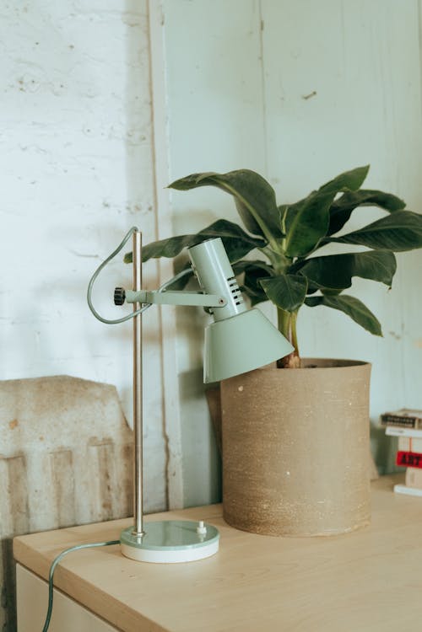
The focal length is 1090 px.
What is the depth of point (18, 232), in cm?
173.4
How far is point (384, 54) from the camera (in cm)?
212.8
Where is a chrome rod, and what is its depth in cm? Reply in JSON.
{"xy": [137, 388], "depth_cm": 154.8}
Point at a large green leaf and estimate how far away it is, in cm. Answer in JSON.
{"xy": [212, 231], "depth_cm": 171.7}
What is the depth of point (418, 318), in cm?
217.7
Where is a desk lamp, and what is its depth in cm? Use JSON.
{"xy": [219, 363], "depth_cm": 153.7}
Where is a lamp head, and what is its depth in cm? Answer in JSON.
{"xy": [232, 320], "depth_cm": 153.0}
